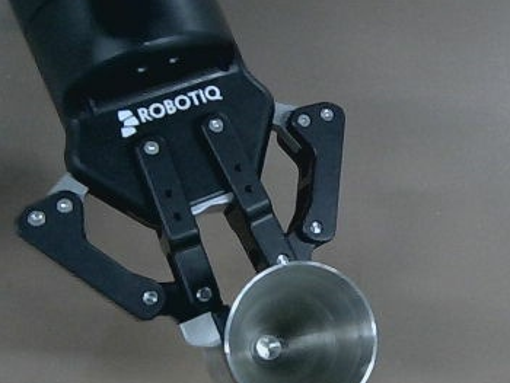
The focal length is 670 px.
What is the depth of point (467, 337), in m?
0.428
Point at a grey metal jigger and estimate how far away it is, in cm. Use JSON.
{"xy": [297, 353], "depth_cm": 22.5}
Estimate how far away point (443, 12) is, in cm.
58.7
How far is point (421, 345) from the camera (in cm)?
42.1
